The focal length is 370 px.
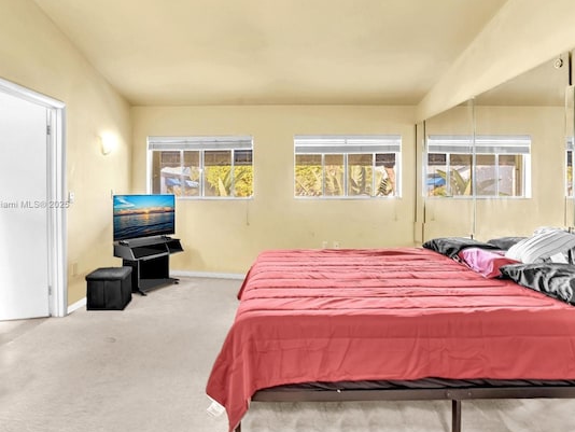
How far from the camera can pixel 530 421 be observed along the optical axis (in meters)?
2.00

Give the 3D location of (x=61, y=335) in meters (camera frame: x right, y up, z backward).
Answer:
(-1.92, -1.01, -3.14)

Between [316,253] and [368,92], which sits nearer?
[316,253]

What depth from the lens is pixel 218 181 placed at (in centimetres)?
525

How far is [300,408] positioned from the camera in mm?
2080

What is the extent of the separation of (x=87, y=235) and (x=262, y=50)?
2776 mm

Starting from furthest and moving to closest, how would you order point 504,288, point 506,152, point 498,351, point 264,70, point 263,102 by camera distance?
1. point 263,102
2. point 264,70
3. point 506,152
4. point 504,288
5. point 498,351

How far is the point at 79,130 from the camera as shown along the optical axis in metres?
3.89

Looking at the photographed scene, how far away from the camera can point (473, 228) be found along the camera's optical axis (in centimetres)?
373

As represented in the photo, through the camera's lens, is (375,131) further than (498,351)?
Yes

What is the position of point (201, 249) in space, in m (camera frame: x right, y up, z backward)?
(-1.22, -0.47, -5.27)

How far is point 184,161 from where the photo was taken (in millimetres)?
5261

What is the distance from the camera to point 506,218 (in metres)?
3.23

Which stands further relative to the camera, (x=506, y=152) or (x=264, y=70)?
(x=264, y=70)

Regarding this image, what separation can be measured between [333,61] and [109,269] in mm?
3317

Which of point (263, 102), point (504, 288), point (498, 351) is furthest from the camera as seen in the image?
point (263, 102)

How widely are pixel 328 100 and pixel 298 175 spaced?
3.50ft

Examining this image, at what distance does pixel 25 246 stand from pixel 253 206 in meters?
2.68

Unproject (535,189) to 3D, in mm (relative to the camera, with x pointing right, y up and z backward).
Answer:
(1872, 207, -2876)

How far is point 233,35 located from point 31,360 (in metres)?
3.23

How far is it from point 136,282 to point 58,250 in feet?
3.59

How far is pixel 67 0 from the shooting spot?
10.4 feet

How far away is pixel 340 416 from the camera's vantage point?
2.02 m
